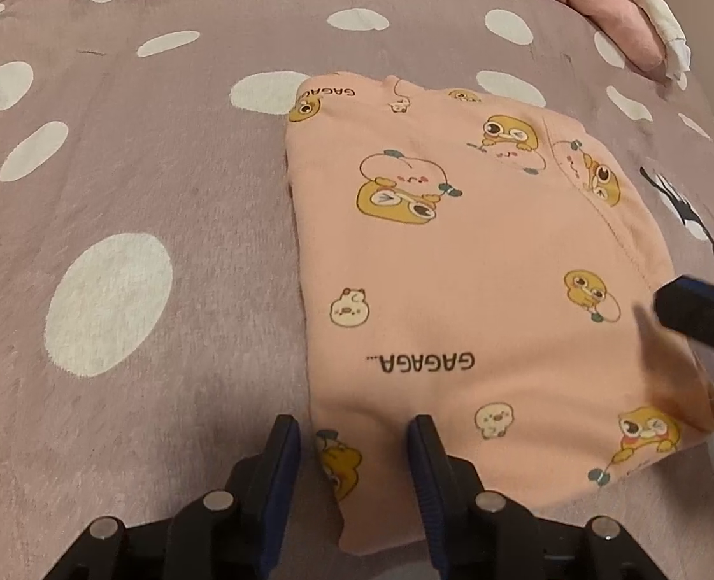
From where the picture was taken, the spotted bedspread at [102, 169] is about 19.0 cm away.
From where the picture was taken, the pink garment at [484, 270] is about 13.8 cm away.
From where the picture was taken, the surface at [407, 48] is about 31.7 cm away.
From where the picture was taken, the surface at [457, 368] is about 11.7 cm away.
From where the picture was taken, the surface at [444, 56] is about 31.7 cm away.
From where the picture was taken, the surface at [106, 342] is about 13.0 cm away.
